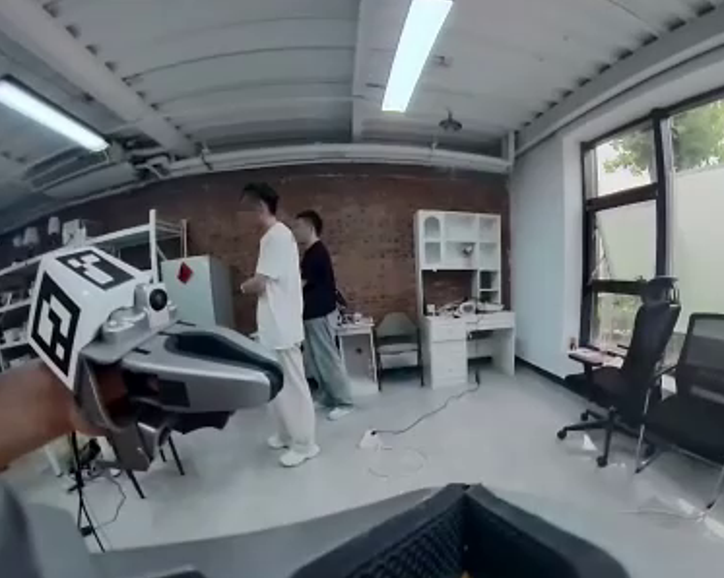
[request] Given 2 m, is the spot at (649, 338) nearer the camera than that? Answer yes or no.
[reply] yes
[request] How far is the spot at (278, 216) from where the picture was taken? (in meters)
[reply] 3.51
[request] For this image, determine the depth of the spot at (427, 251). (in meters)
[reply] 3.29
